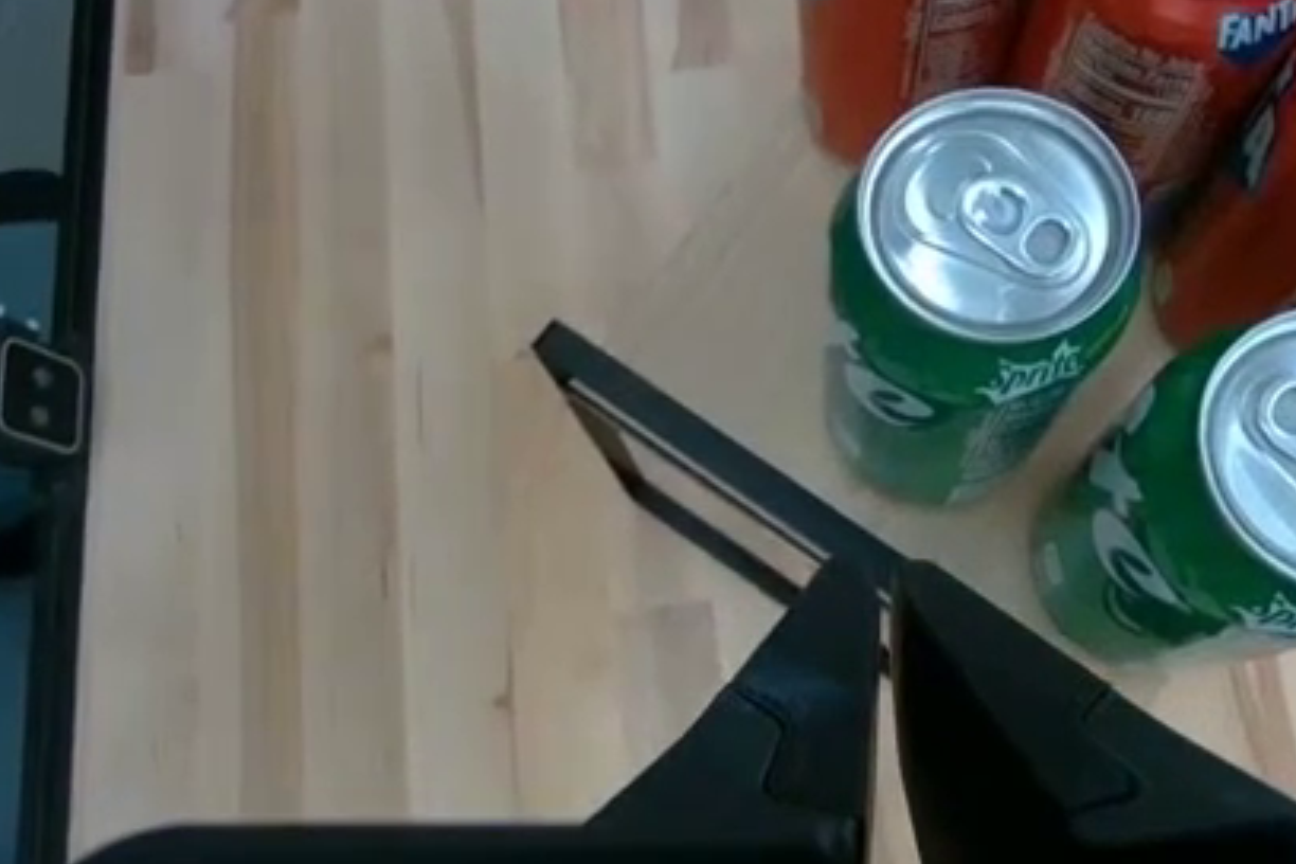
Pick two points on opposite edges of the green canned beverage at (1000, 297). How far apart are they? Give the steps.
Actual size ≈ 6.0 cm
Opposite edges: (830, 297), (1138, 297)
Size in the image = 1138 - 830 = 308 px
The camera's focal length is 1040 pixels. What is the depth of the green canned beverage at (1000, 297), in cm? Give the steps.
Depth = focal length · actual size / size in the image = 1040 · 6.0 / 308 = 20.3 cm
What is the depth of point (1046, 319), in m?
0.194
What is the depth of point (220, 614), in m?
0.447
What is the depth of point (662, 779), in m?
0.063
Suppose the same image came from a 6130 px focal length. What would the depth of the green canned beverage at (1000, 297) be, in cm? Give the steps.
Depth = focal length · actual size / size in the image = 6130 · 6.0 / 308 = 119.4 cm
